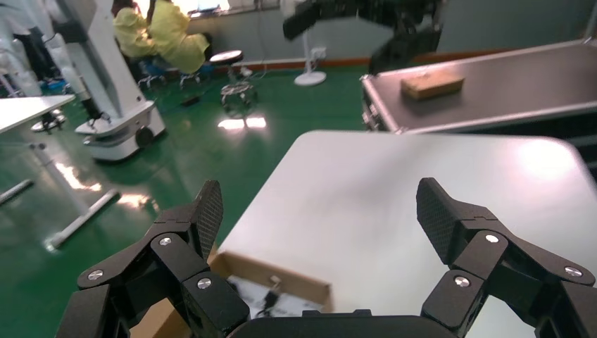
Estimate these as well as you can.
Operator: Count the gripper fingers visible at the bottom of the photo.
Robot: There are two gripper fingers.
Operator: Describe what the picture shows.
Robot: A black two-fingered gripper is held over a white table with an open cardboard box at its edge, in a room with a shiny green floor, other equipment and people in yellow clothing in the background.
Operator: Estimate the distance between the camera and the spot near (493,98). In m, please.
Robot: approximately 1.35 meters
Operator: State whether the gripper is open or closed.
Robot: The gripper is open.
